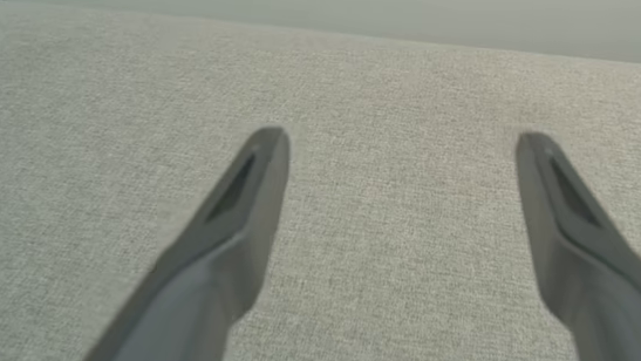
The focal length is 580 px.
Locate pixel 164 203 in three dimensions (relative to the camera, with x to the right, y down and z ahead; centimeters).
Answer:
(-7.9, 1.1, 31.0)

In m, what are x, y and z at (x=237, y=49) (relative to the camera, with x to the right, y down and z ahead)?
(-0.063, -0.099, 0.437)

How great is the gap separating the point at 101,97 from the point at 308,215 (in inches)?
6.83

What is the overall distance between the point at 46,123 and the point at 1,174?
0.148ft

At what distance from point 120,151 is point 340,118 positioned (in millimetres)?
129

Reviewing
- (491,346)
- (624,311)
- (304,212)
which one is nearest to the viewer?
(624,311)

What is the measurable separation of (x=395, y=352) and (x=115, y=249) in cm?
14.0

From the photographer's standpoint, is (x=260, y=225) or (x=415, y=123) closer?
(x=260, y=225)

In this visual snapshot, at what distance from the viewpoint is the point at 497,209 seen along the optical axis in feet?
0.978

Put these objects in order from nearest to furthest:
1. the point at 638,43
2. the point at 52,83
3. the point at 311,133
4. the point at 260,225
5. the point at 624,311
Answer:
1. the point at 624,311
2. the point at 260,225
3. the point at 311,133
4. the point at 52,83
5. the point at 638,43

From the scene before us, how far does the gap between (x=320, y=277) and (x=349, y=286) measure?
14 millimetres

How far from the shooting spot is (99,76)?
0.405m

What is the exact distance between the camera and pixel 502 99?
0.378 m

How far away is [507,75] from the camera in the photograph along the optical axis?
40.4cm

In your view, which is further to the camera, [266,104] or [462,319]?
[266,104]

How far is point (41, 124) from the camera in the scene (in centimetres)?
36.4

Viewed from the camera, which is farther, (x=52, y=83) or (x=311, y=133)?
(x=52, y=83)

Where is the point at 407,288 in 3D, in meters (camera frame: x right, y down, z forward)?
(0.039, 0.048, 0.266)

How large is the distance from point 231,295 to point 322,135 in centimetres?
26.8

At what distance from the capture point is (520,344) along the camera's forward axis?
0.801 feet

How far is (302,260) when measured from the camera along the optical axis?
0.921 ft

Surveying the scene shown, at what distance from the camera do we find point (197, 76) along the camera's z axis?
402mm

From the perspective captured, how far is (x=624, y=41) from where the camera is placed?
23.12 inches
